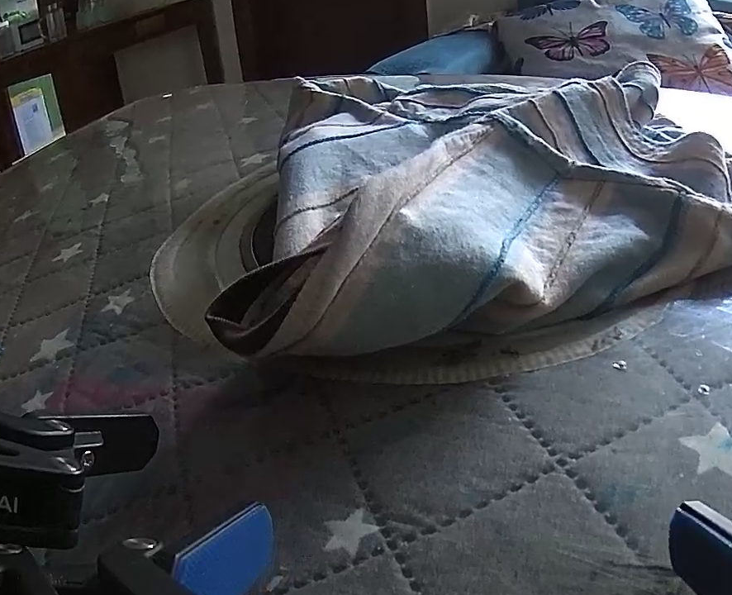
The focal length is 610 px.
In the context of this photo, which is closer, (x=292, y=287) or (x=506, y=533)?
(x=506, y=533)

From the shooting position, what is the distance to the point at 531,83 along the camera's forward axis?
58.2 centimetres

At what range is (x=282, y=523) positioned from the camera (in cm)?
16.9

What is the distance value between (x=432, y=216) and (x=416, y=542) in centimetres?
11.4

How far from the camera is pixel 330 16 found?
91.68 inches

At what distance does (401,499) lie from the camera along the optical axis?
0.171 m

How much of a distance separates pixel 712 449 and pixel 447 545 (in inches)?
3.47

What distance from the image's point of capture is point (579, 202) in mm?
273

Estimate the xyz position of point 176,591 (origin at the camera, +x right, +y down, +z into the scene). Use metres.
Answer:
(-0.028, 0.039, 0.075)

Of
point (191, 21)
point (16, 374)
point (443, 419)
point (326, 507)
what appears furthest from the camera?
point (191, 21)

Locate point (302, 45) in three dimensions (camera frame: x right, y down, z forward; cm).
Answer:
(-29.8, -107.3, 245.5)

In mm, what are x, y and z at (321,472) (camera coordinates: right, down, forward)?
(-15, 53, 184)

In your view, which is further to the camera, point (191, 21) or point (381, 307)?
point (191, 21)

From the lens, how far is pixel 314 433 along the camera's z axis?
0.199m

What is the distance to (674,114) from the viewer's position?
46.5 centimetres

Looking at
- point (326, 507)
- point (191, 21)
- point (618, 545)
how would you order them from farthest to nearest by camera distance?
point (191, 21) > point (326, 507) > point (618, 545)

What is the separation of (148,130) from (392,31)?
1827 mm

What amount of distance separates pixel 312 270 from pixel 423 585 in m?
0.106

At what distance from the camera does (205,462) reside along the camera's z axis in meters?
0.195

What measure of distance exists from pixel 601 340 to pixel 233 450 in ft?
0.456

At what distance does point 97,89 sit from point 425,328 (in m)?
3.063

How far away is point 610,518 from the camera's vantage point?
0.152 m

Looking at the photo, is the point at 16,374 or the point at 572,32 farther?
the point at 572,32
